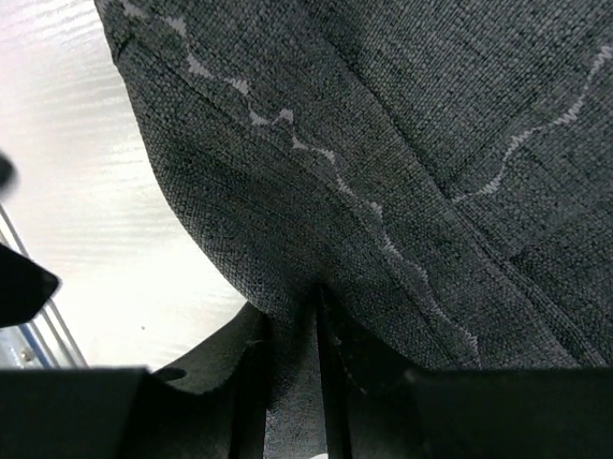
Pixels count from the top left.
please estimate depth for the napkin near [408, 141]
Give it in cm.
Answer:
10.6 centimetres from the camera.
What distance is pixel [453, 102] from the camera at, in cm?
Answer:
I'd say 9.7 centimetres.
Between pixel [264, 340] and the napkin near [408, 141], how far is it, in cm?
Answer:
That's roughly 6.6 centimetres.
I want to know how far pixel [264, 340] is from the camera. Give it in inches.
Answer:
4.6 inches or so.
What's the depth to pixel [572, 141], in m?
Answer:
Maybe 0.089 metres.
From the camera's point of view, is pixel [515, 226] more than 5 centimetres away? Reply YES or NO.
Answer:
YES
